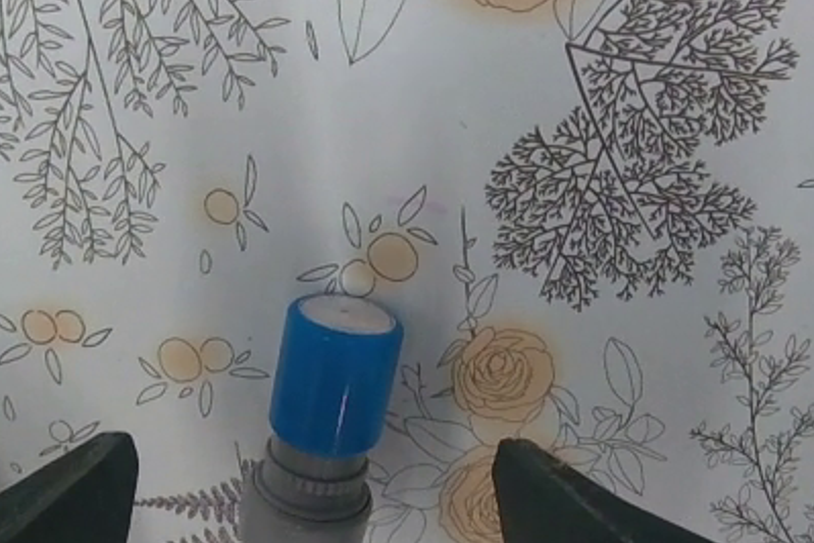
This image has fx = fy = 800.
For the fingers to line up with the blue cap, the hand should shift 5 millimeters right.
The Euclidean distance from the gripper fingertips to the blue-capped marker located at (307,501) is 43 millimeters.
